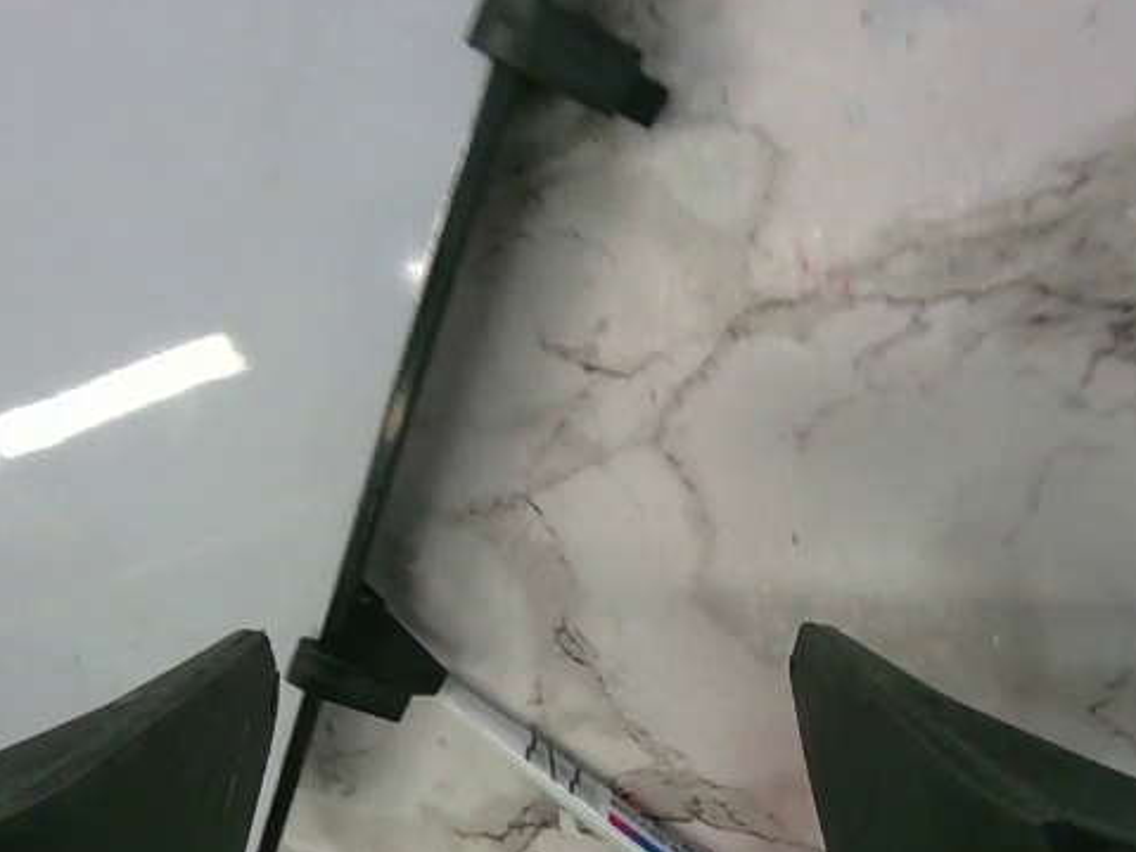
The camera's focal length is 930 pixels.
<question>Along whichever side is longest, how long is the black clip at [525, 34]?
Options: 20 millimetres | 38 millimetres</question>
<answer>38 millimetres</answer>
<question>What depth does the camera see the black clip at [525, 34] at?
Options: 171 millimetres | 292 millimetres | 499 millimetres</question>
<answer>171 millimetres</answer>
